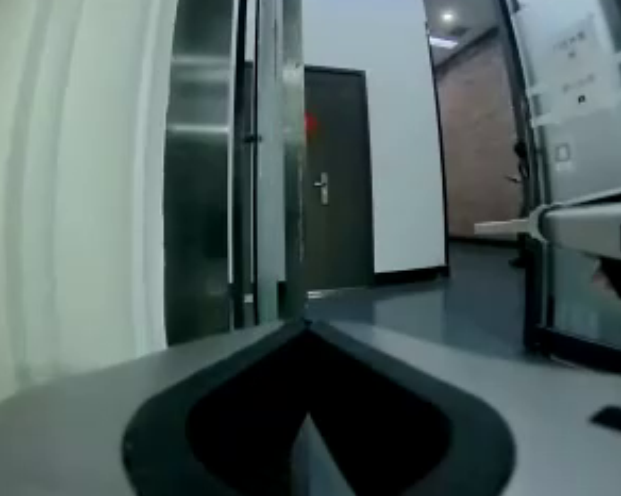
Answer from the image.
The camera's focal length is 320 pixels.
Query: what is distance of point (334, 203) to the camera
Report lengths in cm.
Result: 312.9
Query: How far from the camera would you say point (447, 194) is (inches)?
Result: 136.5
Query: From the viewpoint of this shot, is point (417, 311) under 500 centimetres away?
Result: Yes
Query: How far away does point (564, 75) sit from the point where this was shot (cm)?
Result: 118.1
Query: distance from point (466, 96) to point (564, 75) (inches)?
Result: 95.3
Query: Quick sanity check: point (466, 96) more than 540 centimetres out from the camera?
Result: No
